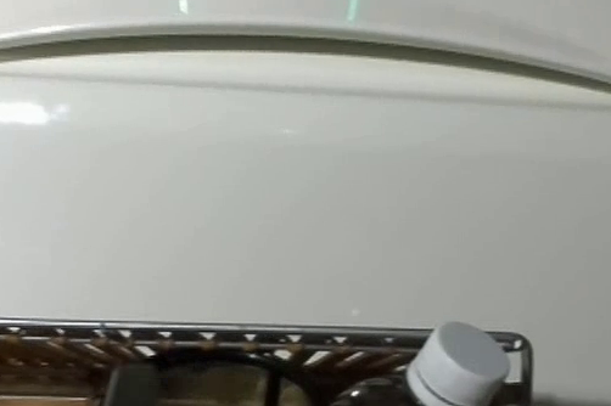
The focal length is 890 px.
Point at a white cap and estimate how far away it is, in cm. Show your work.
Pixel: (455, 373)
Edge pixels: (421, 349), (493, 392)
Size in pixels = √((493 − 421)² + (392 − 349)²) = 84 px
Physical size ≈ 2.9 cm
Distance = focal length × physical size ÷ size in pixels = 890 × 2.9 ÷ 84 = 30.7 cm
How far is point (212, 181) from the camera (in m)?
0.447
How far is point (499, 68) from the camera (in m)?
0.427
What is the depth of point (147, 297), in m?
0.459
